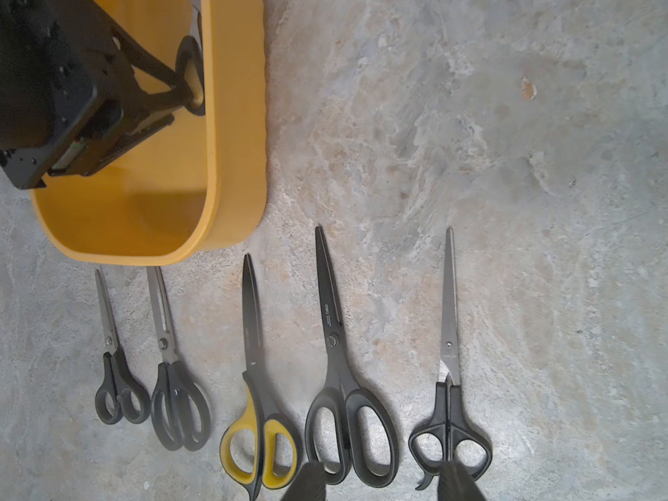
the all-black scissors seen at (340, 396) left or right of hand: left
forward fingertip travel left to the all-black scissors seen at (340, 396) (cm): 12
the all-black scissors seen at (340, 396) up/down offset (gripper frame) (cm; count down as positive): 9
